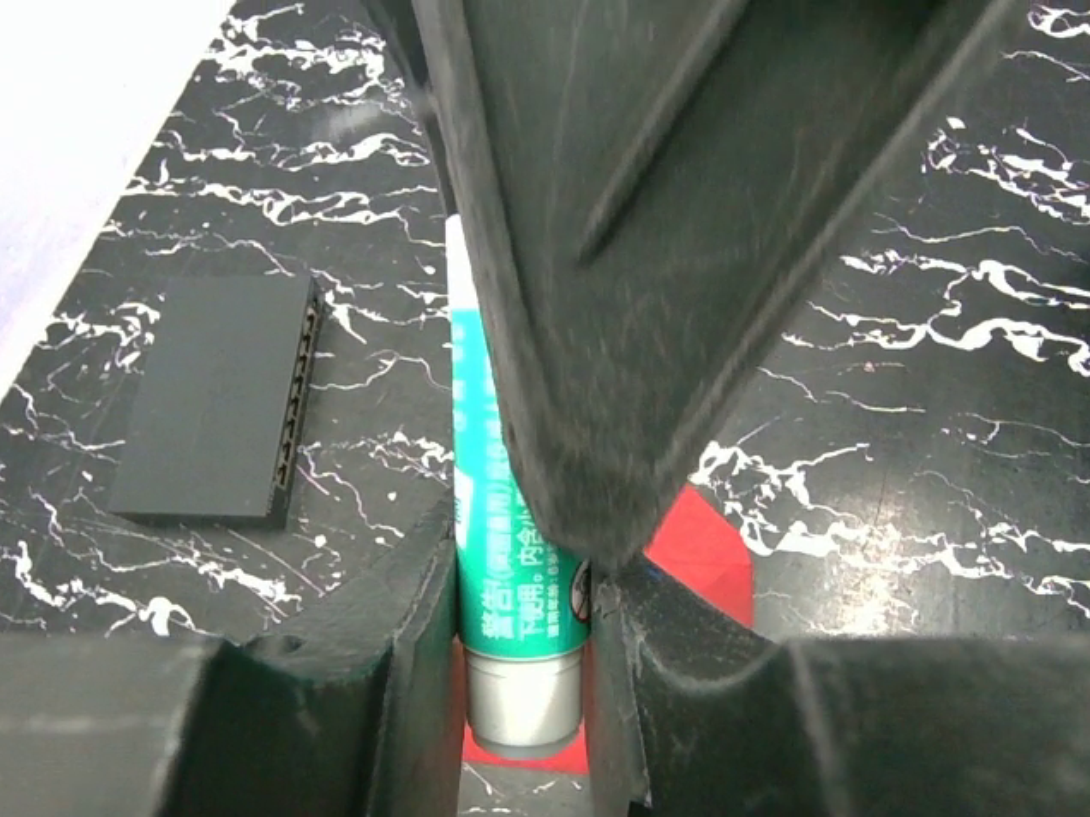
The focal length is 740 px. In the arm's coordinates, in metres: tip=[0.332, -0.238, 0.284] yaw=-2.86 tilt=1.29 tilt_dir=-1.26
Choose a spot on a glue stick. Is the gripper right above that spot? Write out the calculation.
Glue stick: at (520, 581)
Spot straight below the gripper: (523, 506)
Offset right in the image ≈ 0.005 m
Offset up in the image ≈ -0.023 m
Image right, in the arm's axes = (cos(yaw), sin(yaw)) = (cos(-2.86), sin(-2.86)) = (-0.961, -0.278)
Image up, in the arm's axes = (-sin(yaw), cos(yaw)) = (0.278, -0.961)
Move = offset right · image right + offset up · image up = 0.005 · (-0.961, -0.278) + (-0.023) · (0.278, -0.961) = (-0.011, 0.021) m
New position = tip + move = (0.332, -0.238) + (-0.011, 0.021) = (0.321, -0.217) m
Length of the move = √((-0.011)² + 0.021²) = 0.024 m
Lined up (within 0.02 m)? 0.024 ≥ 0.02, so no
